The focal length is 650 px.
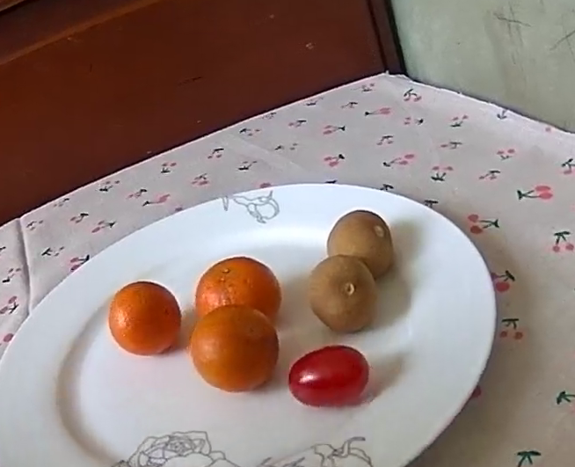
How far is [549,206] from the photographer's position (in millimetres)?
287

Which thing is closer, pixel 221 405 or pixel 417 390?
pixel 417 390

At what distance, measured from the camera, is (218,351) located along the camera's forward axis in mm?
217

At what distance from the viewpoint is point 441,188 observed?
0.326m

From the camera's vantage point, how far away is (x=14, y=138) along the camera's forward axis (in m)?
0.429

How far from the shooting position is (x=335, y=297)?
0.233 metres

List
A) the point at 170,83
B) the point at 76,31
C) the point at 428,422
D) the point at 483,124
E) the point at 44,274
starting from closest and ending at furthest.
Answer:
the point at 428,422, the point at 44,274, the point at 483,124, the point at 76,31, the point at 170,83

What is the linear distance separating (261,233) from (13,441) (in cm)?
15.0

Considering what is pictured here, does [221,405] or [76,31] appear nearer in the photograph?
[221,405]

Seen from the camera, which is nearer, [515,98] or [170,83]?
[515,98]

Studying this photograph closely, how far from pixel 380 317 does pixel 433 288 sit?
0.023 metres

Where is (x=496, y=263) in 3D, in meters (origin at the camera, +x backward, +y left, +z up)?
(-0.264, -0.087, -0.010)

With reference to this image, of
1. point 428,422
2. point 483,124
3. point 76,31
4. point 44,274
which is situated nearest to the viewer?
point 428,422

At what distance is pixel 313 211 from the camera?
1.020ft

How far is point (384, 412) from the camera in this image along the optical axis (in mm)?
196

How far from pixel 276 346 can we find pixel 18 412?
106 mm

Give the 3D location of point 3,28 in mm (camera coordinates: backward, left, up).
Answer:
(-396, 183, 144)

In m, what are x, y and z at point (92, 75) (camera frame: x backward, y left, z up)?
(-0.430, 0.130, 0.112)

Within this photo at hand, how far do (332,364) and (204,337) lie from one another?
0.046 metres

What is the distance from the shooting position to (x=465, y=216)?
0.979ft

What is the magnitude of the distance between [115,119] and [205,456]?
302 mm

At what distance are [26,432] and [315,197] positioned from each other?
17.2 centimetres

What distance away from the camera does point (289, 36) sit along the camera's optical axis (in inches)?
18.31
